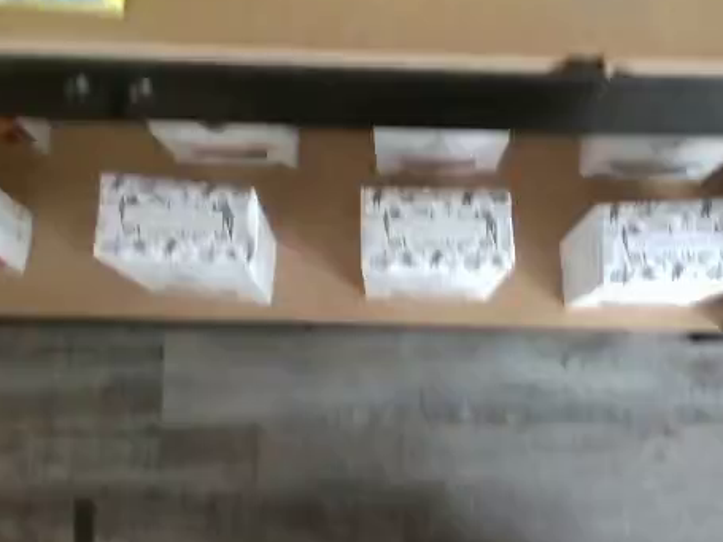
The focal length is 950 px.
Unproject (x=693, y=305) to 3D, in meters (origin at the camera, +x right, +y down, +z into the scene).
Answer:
(0.325, 0.034, 0.924)

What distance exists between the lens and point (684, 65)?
11.48 inches

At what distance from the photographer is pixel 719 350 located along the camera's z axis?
987 millimetres

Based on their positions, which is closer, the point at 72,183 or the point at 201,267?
the point at 201,267

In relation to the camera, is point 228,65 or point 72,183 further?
point 72,183

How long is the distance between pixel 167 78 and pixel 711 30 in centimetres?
17.0

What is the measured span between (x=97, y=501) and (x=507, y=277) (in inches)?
18.30

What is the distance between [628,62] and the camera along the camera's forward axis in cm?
29.1

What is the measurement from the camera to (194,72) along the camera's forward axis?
1.002 ft

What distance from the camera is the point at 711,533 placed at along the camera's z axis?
3.134 feet

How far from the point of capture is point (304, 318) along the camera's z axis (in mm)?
935

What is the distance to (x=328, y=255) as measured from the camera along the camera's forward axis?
37.13 inches

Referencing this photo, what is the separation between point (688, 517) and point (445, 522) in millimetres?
246

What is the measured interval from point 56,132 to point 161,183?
0.25 meters

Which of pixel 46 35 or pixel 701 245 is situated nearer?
pixel 46 35

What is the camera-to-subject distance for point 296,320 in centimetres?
93.9

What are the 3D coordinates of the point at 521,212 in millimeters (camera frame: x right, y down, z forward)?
(159, -58, 942)
